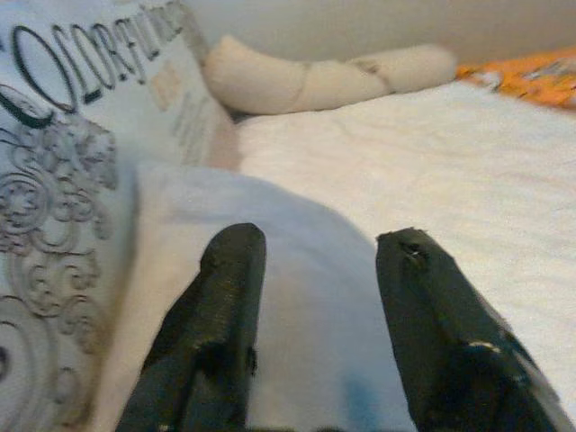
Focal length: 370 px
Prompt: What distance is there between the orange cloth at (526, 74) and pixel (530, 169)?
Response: ~0.573 m.

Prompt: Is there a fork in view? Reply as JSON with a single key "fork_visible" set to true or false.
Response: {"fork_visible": false}

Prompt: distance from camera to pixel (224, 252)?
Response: ~0.082 m.

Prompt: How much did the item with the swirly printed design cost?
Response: I can't tell its price from the photo.

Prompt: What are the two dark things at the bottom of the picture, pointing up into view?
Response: Your gripper's fingers

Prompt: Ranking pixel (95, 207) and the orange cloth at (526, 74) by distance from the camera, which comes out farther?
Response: The orange cloth at (526, 74).

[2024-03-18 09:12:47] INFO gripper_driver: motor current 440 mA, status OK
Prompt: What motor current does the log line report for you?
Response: 440 mA

